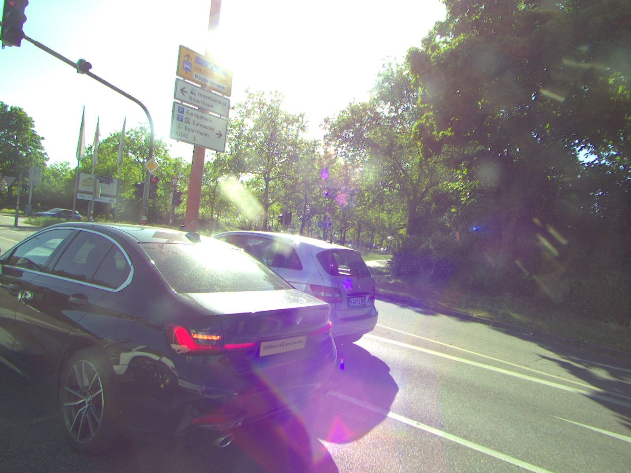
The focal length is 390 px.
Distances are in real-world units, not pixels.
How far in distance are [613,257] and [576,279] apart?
2.51m

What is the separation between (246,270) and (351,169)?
88.1 ft

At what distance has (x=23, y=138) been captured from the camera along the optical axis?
2214 inches

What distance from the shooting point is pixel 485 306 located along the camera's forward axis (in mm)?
12293

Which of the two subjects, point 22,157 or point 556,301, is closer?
point 556,301

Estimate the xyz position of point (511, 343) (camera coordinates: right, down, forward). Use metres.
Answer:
(4.25, 2.24, 8.24)

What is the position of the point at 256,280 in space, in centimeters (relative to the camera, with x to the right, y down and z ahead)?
(-47, 34, 314)

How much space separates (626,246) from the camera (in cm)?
1259

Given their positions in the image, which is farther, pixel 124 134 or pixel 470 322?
pixel 124 134

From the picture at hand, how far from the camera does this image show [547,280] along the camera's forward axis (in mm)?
12408

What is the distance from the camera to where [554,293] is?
1182 centimetres

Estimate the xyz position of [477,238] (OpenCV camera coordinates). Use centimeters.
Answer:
(739, 8, 1747)

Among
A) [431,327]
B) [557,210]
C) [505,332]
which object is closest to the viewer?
[431,327]

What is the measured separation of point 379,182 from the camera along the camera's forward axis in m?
29.4

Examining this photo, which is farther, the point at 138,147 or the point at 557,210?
the point at 138,147

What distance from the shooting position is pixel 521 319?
35.4 feet

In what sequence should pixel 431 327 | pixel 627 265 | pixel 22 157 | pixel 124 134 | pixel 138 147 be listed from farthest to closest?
1. pixel 22 157
2. pixel 138 147
3. pixel 124 134
4. pixel 627 265
5. pixel 431 327

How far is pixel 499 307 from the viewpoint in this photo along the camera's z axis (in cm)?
1220

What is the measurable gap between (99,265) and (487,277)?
13.5 m

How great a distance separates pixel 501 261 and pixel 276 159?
89.2 feet

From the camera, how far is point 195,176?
180 ft

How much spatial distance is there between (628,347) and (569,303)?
292cm

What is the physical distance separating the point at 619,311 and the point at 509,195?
4933 mm
